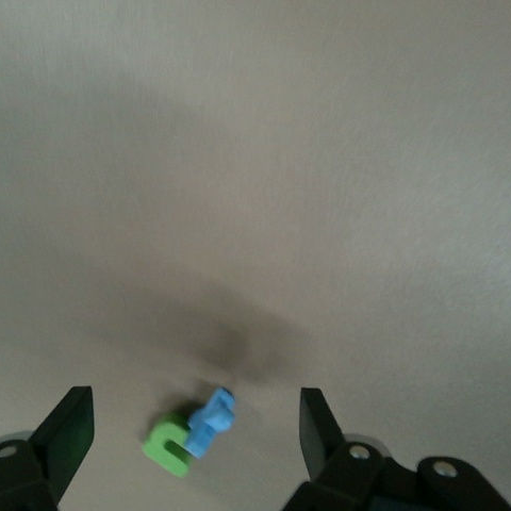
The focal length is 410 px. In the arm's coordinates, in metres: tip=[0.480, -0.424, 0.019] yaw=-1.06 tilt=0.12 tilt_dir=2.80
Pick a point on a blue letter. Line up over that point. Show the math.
Blue letter: pixel (212, 421)
Going straight down, the gripper lands at: (203, 388)
Error right in the image ≈ 0.006 m
Error up in the image ≈ -0.008 m
Image right, in the arm's axes = (cos(yaw), sin(yaw)) = (cos(-1.06), sin(-1.06)) = (0.489, -0.872)
Image up, in the arm's axes = (-sin(yaw), cos(yaw)) = (0.872, 0.489)
Move = error right · image right + error up · image up = 0.006 · (0.489, -0.872) + (-0.008) · (0.872, 0.489) = (-0.004, -0.009) m
New position = tip + move = (0.480, -0.424) + (-0.004, -0.009) = (0.476, -0.433) m
Length of the move = √((-0.004)² + (-0.009)²) = 0.010 m
Lined up already (within 0.02 m)? 0.010 < 0.02, so yes
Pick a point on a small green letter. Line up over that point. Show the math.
Small green letter: pixel (165, 446)
Going straight down, the gripper lands at: (203, 388)
Error right in the image ≈ -0.017 m
Error up in the image ≈ -0.027 m
Image right, in the arm's axes = (cos(yaw), sin(yaw)) = (cos(-1.06), sin(-1.06)) = (0.489, -0.872)
Image up, in the arm's axes = (-sin(yaw), cos(yaw)) = (0.872, 0.489)
Move = error right · image right + error up · image up = -0.017 · (0.489, -0.872) + (-0.027) · (0.872, 0.489) = (-0.032, 0.002) m
New position = tip + move = (0.480, -0.424) + (-0.032, 0.002) = (0.448, -0.422) m
Length of the move = √((-0.032)² + 0.002²) = 0.032 m
Lined up already (within 0.02 m)? 0.032 ≥ 0.02, so no
